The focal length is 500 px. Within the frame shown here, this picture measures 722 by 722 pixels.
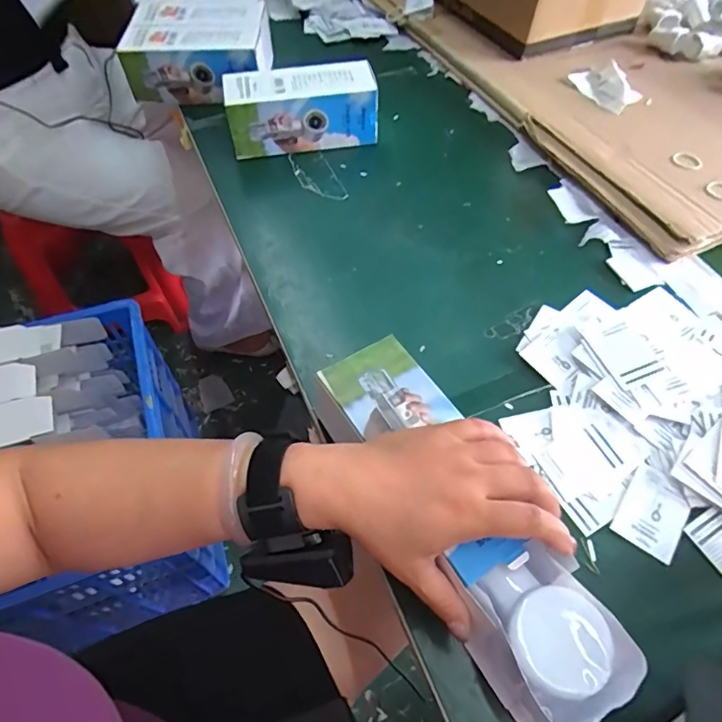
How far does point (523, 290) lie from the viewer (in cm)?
51.1

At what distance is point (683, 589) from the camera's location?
36.1 cm

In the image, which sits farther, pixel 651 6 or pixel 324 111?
pixel 651 6

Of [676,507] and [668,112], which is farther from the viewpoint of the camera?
[668,112]

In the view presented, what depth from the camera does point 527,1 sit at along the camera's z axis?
0.66 metres

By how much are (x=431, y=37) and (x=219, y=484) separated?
72.4cm

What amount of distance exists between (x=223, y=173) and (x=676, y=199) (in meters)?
0.53

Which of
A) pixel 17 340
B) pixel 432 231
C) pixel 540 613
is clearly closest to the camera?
pixel 540 613

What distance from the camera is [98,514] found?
309 millimetres

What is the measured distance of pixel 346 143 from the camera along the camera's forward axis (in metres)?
0.64

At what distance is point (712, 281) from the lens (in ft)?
1.70

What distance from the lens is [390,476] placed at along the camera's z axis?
29.8cm

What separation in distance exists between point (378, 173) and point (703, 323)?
391 millimetres

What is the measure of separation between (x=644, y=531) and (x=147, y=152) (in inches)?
35.54

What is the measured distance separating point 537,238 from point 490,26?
0.41 m

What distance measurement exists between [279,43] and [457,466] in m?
0.79

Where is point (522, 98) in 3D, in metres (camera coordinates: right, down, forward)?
(0.212, -0.344, 0.660)

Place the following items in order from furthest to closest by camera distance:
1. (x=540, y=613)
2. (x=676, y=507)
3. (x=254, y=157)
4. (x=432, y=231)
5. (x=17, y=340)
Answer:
(x=17, y=340), (x=254, y=157), (x=432, y=231), (x=676, y=507), (x=540, y=613)

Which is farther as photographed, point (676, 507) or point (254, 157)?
point (254, 157)

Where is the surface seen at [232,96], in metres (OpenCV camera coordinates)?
(-0.149, -0.307, 0.583)

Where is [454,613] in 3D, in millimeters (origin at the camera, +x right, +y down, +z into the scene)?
(57, 155, 308)

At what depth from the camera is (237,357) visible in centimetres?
129.3

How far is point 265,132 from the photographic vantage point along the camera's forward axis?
23.95 inches
